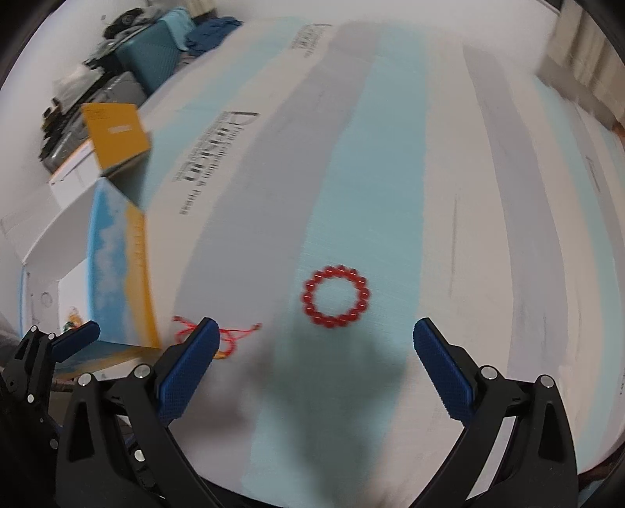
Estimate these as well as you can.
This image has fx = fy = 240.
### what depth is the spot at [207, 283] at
0.279 m

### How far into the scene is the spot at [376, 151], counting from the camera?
0.352 m

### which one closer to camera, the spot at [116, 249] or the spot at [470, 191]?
the spot at [116, 249]

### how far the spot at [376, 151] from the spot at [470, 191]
0.165 m

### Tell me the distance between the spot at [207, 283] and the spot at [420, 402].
0.291 m

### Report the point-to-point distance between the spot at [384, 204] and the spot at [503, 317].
0.224 m

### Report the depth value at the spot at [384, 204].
0.310 m

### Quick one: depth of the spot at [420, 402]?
0.212 m

